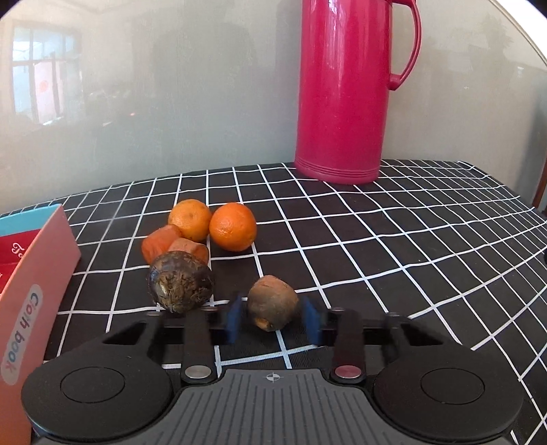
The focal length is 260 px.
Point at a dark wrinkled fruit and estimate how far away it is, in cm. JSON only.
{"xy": [181, 283], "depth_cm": 13.9}
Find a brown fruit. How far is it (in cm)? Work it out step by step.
Pixel: (272, 302)
Opposite edges: (256, 325), (285, 282)
Apparent span = sqrt((285 - 256)^2 + (325 - 282)^2) = 52 px
True span ≈ 2.9 cm
Depth = focal length * true span / apparent span = 260 * 2.9 / 52 = 14.5 cm
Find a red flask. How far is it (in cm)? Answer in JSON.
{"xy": [346, 77], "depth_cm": 26.2}
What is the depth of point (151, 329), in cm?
7.9
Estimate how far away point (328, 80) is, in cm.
27.1
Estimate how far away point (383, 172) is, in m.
0.38
